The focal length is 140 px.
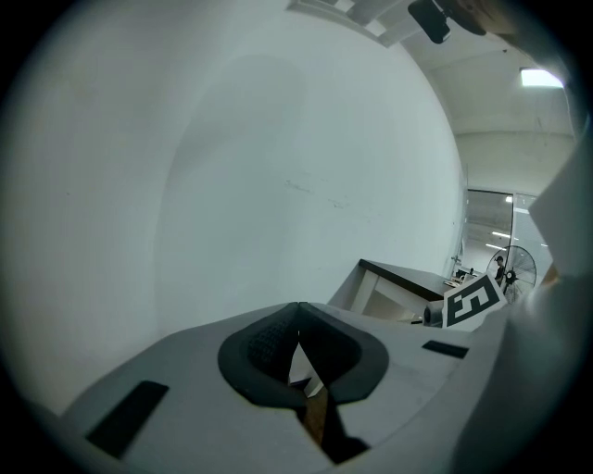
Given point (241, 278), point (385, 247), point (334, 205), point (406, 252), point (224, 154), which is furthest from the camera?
point (406, 252)

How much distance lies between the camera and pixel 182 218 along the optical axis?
24.9cm

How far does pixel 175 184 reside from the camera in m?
0.230

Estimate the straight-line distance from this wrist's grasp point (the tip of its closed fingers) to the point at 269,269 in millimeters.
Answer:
257

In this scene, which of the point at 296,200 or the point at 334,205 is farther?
the point at 334,205

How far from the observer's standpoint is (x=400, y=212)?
1.832 feet

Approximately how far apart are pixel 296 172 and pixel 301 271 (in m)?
0.269

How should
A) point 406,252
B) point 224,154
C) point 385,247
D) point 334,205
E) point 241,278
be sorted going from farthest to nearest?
point 406,252 → point 385,247 → point 334,205 → point 241,278 → point 224,154

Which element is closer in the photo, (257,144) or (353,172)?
(257,144)

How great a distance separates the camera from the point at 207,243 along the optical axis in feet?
0.917

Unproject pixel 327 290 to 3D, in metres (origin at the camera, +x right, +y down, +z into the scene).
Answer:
(0.104, 0.182, 0.451)

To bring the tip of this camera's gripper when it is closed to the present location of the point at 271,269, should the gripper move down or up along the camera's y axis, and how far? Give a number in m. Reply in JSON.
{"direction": "down", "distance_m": 0.033}

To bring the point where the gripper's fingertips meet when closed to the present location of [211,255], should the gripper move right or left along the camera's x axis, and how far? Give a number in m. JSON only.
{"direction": "left", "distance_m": 0.201}

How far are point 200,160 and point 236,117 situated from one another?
0.132 metres

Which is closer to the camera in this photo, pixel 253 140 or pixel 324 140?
pixel 253 140

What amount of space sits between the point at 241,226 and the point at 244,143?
18.9 centimetres

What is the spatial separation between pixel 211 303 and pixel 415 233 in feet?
3.229

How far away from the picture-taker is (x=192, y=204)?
253 mm

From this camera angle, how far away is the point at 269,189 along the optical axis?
1.029ft

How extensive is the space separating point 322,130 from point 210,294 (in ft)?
1.748

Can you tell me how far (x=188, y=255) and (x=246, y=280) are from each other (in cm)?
14.8

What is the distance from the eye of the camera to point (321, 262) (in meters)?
0.416

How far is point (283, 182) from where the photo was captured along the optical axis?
0.325 metres

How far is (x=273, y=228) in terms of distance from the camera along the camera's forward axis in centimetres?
33.6

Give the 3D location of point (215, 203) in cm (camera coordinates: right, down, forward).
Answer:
(-17.6, -7.2, 27.2)

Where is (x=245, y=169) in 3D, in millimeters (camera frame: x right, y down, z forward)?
(-116, -150, 284)

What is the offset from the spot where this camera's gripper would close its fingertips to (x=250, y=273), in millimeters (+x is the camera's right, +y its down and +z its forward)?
(-124, 39, 223)
